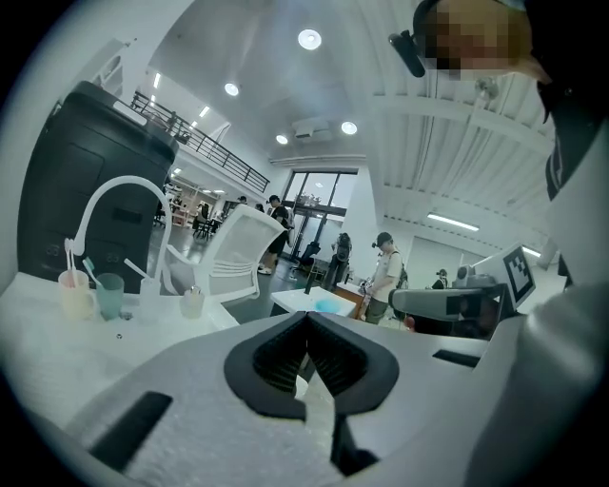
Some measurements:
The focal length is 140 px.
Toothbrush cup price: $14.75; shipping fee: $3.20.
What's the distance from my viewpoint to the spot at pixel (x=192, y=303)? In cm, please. Looks like 36 centimeters.
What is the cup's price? The cup's price is $14.75.
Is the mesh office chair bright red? No, the mesh office chair is white.
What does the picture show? A fisheye view past a black gripper shows a bright, open indoor space with a white counter holding cups and toothbrushes, a white mesh chair, and several people in the background.
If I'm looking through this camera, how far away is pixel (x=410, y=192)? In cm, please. Pixel (x=410, y=192) sits about 246 centimeters away.
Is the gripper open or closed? Closed, or nearly so
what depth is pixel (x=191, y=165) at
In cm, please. About 391 centimeters from the camera.
